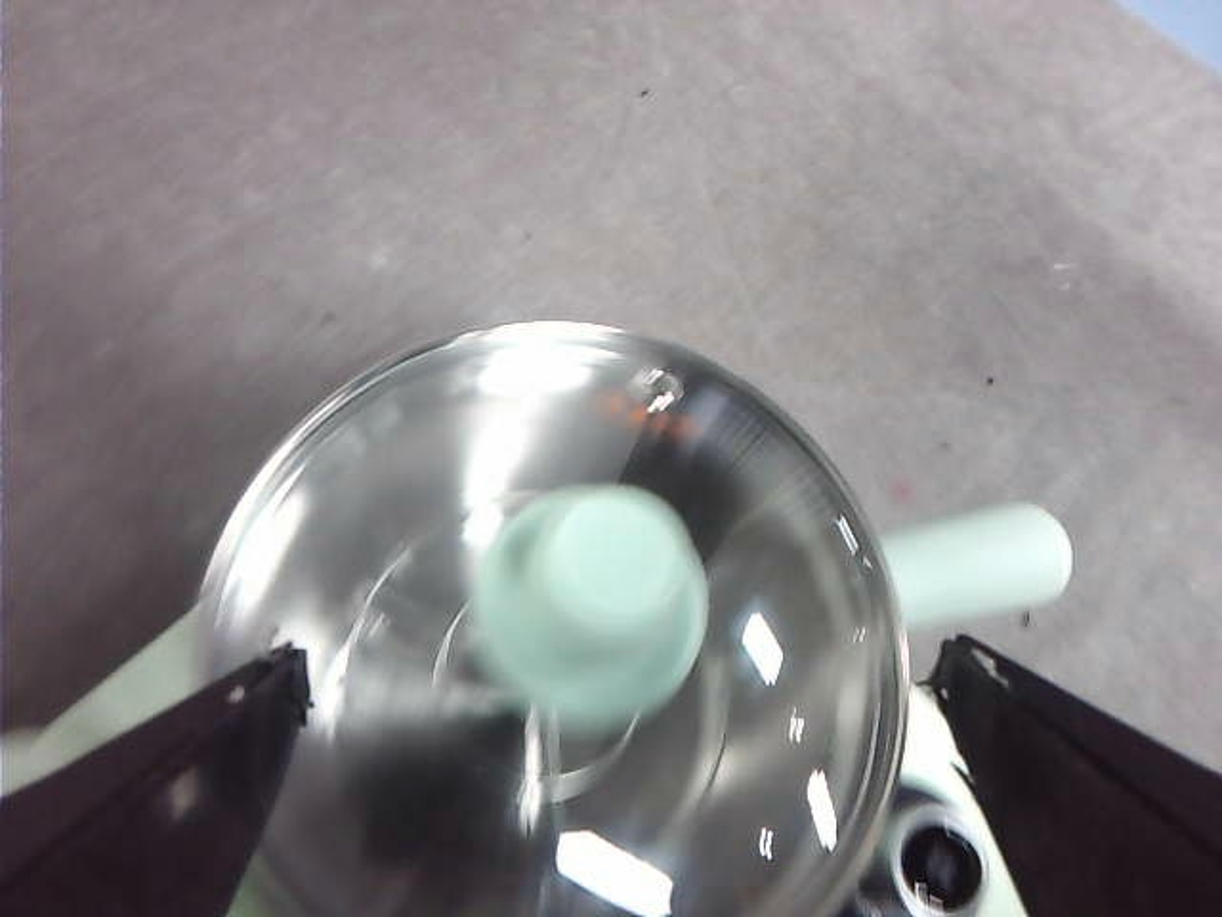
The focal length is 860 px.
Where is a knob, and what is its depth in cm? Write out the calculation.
Position in the image: (590, 602)
Endpoints: (511, 687), (680, 518)
Size in pixels = √((680 - 511)² + (687 - 518)²) = 239 px
Physical size ≈ 4.7 cm
Depth = focal length · physical size / size in pixels = 860 · 4.7 / 239 = 16.9 cm
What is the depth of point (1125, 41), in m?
0.611
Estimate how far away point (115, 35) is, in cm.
42.1
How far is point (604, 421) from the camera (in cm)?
23.6
